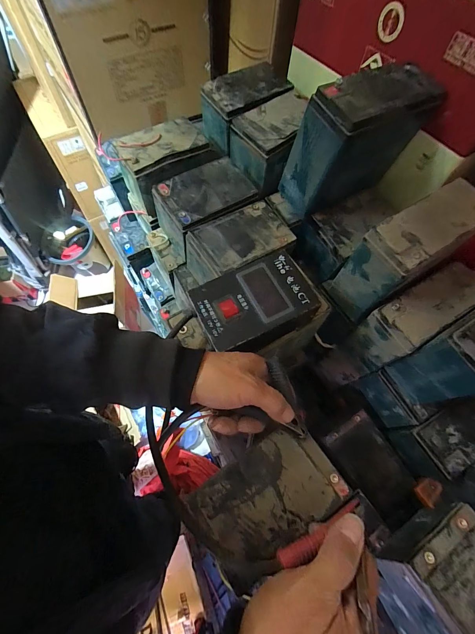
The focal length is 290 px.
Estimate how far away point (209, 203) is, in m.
0.464
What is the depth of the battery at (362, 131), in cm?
44.1
